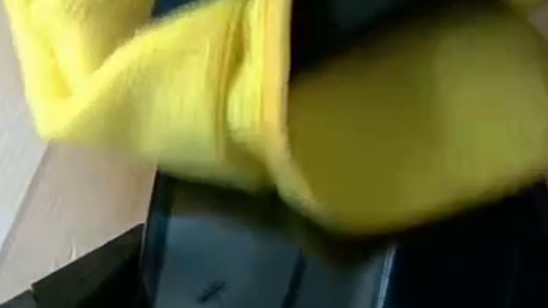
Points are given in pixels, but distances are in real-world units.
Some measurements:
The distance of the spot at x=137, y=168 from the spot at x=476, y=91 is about 7.9cm.
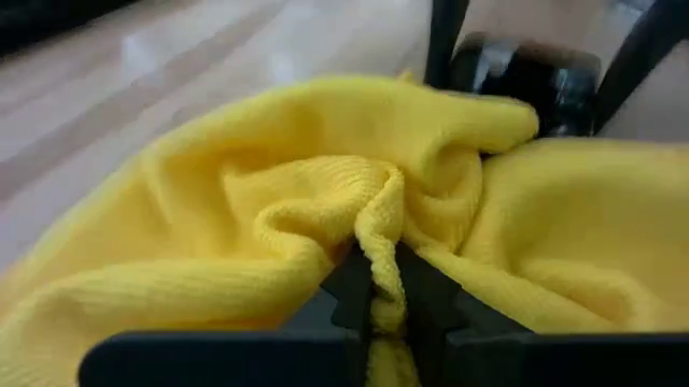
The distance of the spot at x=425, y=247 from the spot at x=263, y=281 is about 4.7cm.
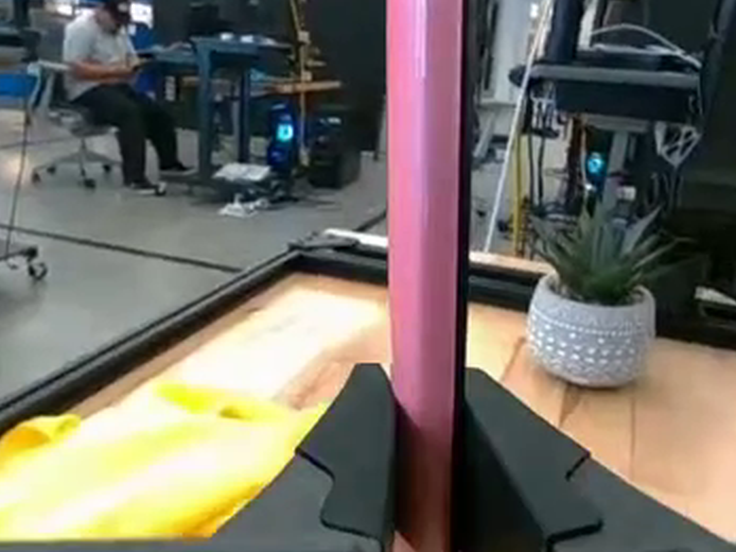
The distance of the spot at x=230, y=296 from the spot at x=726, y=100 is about 44.4cm.
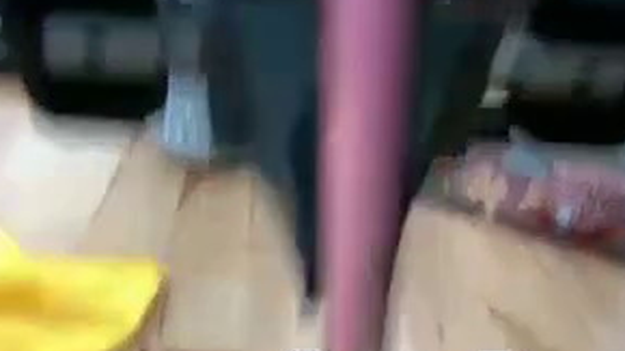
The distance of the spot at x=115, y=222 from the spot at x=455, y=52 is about 31.7cm.
